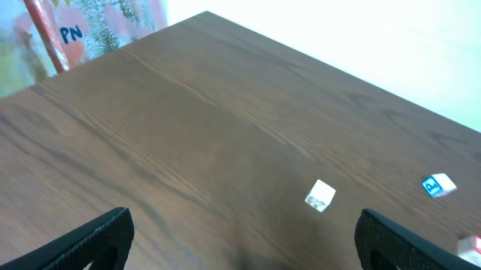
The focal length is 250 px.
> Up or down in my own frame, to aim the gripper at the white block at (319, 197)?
Down.
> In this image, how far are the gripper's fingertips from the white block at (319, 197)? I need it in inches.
11.5in.
